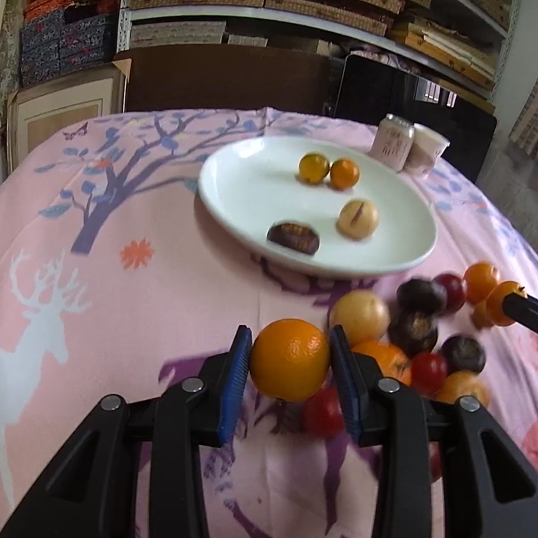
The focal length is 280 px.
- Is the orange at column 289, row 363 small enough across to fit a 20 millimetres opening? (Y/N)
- N
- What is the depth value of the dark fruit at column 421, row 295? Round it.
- I'd estimate 19 centimetres.
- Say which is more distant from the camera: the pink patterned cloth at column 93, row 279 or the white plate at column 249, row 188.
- Farther: the white plate
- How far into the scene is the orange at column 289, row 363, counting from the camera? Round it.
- Somewhere near 10 centimetres.
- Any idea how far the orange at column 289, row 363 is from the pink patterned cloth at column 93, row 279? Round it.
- Somewhere around 18 centimetres.
